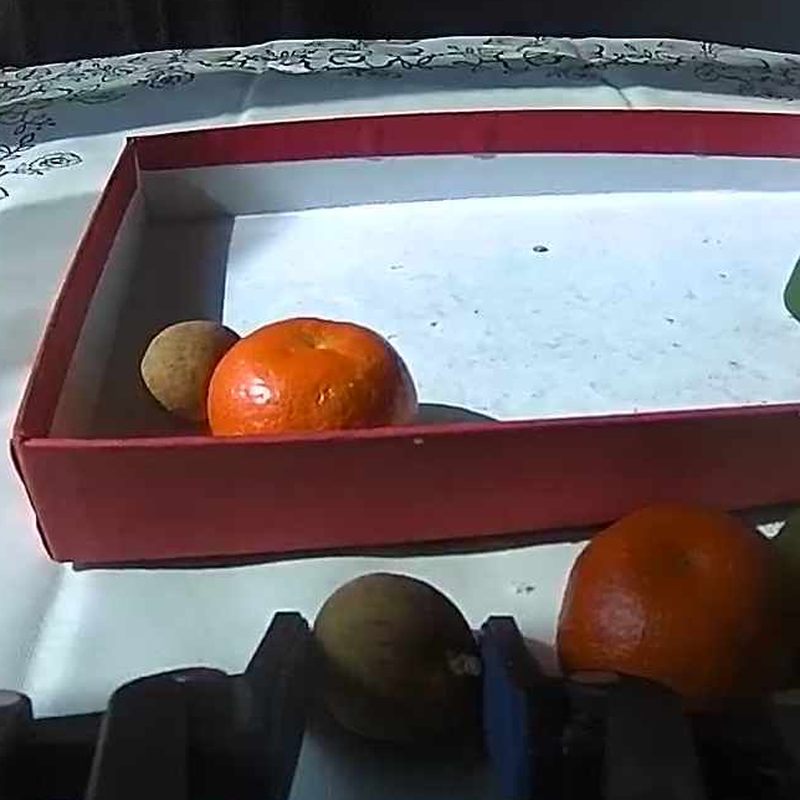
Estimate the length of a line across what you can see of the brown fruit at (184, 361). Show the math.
Actual span ≈ 2.5 cm
Endpoints: (164, 409), (202, 320)
Apparent span = √((202 - 164)² + (409 - 320)²) = 97 px
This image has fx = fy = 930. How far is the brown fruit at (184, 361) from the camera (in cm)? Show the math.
Distance from the camera = focal length · actual span / apparent span = 930 · 2.5 / 97 = 24.0 cm
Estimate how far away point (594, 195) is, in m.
0.353
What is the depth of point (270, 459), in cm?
17.9
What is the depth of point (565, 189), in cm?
35.2
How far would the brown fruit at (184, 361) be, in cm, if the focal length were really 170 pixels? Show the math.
Distance from the camera = focal length · actual span / apparent span = 170 · 2.5 / 97 = 4.4 cm
